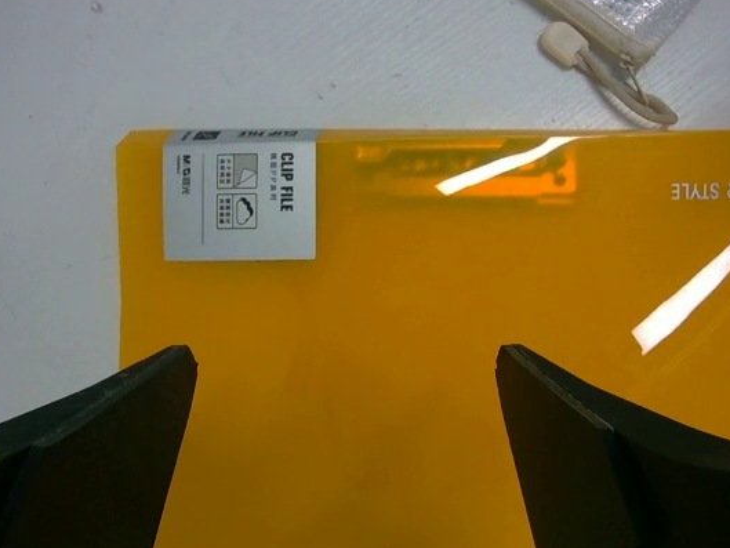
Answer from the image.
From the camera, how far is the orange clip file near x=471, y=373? roughly 23.6 cm
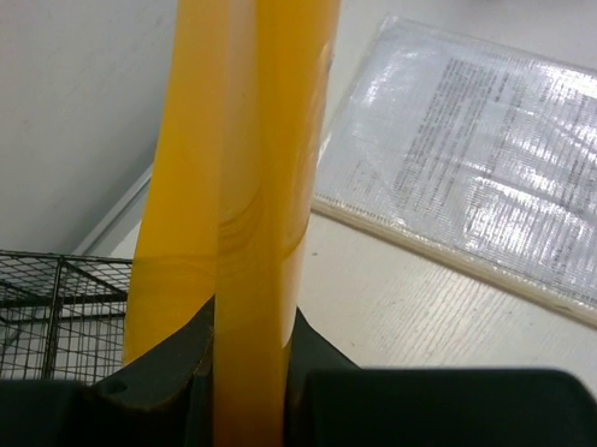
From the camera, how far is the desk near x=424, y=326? roughly 40.4 cm
